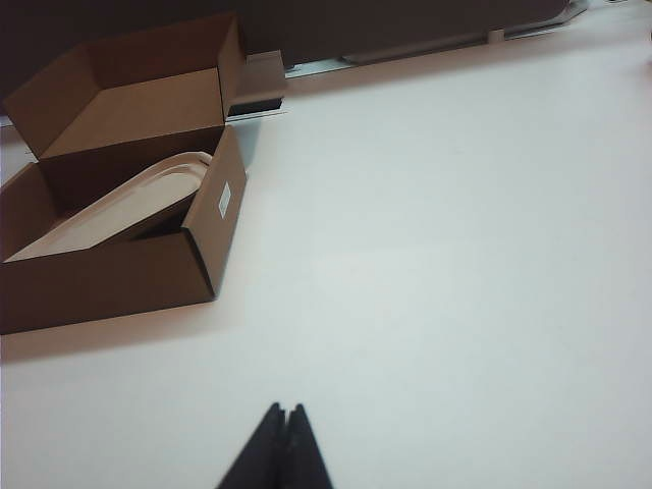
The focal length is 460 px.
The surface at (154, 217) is 1.5 inches above the table.
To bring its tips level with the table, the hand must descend 5.1 inches.
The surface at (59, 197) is 0.8 inches above the table.
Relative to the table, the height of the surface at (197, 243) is 1.9 inches.
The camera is 8.4 inches above the table.
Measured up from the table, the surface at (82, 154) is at 2.3 inches.
